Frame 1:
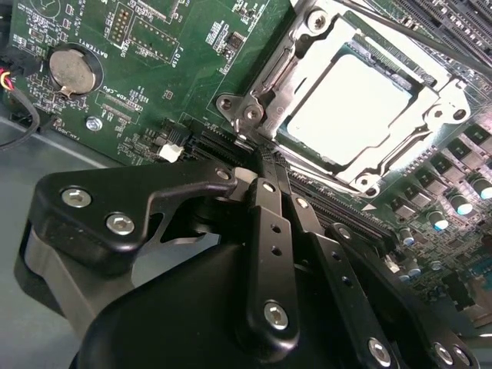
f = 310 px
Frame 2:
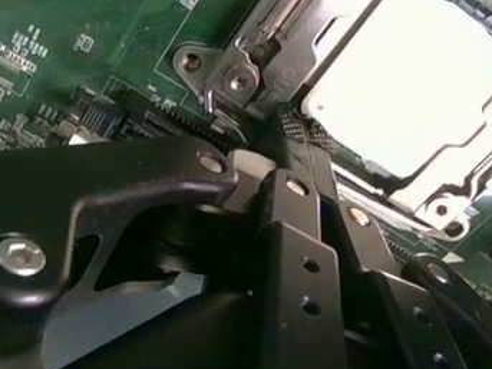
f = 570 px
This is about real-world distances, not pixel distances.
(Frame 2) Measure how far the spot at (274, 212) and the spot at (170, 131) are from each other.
That's roughly 60 millimeters.

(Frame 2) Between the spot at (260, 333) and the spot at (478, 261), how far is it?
I'd say 129 millimeters.

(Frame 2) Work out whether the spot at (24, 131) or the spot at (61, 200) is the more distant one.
The spot at (24, 131) is further away.

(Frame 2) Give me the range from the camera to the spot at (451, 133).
Approximately 149 millimeters.

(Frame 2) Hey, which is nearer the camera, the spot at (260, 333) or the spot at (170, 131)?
Going with the spot at (260, 333).

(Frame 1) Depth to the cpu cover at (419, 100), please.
Looks like 132 millimeters.

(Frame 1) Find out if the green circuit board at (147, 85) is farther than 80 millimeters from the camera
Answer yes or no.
Yes

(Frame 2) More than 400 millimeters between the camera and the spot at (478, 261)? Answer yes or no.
No

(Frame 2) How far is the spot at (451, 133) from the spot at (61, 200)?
Looks like 106 millimeters.

